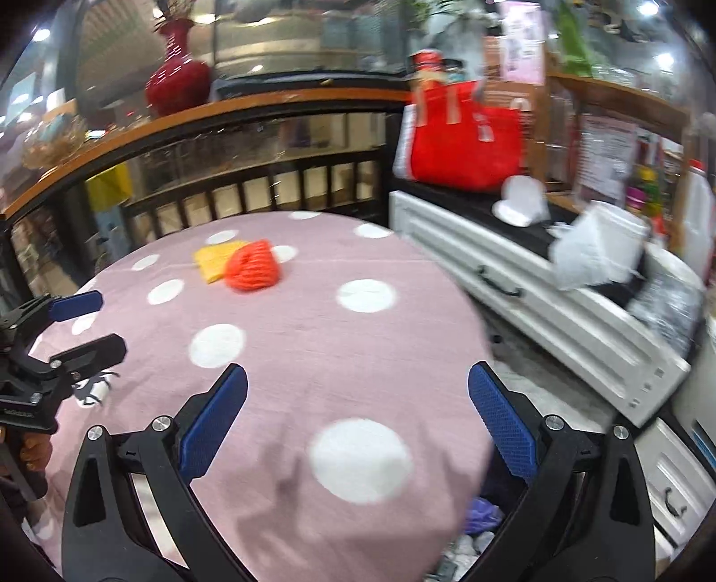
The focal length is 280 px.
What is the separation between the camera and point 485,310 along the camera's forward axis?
2.338 feet

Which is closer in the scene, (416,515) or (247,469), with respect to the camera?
(416,515)

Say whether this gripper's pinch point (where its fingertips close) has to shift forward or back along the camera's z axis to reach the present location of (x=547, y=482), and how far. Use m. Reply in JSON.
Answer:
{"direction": "back", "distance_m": 0.087}

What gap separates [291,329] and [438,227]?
1.467 feet

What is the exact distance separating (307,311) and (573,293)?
39.4cm

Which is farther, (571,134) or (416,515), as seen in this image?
(571,134)

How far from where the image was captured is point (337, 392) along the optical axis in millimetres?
221

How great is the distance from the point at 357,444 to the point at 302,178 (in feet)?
3.956

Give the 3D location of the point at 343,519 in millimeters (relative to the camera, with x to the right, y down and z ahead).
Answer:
(-11, 147, 131)

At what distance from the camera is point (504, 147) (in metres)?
0.502

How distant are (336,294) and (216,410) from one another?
26.1cm

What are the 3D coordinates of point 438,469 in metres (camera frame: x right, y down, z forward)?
(0.055, 0.126, 0.158)

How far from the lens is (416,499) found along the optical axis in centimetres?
14.0

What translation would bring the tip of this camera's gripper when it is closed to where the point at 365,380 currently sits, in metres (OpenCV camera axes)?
(0.004, 0.042, 0.100)

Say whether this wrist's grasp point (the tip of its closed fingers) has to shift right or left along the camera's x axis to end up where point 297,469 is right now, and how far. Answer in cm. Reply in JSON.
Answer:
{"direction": "left", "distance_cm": 4.5}

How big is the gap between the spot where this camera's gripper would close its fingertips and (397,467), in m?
0.097

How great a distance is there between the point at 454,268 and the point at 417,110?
1.353ft

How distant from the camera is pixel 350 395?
0.711 ft

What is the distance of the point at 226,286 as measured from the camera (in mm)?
365

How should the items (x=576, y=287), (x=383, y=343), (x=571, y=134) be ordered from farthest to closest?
(x=571, y=134), (x=576, y=287), (x=383, y=343)

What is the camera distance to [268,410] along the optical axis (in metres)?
0.204

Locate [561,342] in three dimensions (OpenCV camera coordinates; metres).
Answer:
(0.350, 0.090, 0.377)

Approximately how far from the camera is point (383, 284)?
35.2cm

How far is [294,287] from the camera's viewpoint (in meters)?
0.355

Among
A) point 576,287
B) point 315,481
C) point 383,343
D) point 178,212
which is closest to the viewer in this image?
point 315,481

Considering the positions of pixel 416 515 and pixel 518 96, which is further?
pixel 518 96

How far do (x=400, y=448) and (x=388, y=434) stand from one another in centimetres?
1.5
